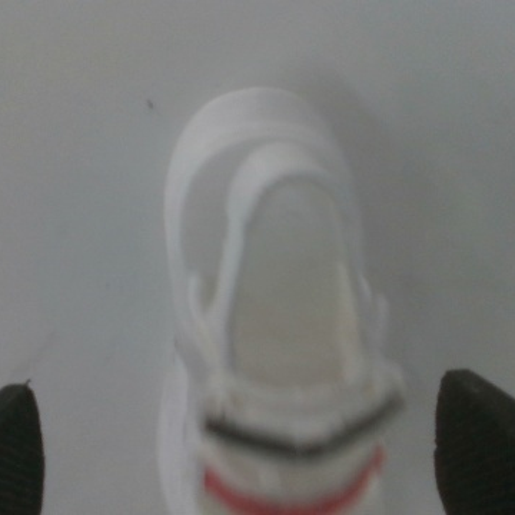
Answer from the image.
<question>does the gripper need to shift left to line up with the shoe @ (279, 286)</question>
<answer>Nope.</answer>
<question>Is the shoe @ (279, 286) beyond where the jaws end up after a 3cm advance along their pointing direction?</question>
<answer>Yep.</answer>
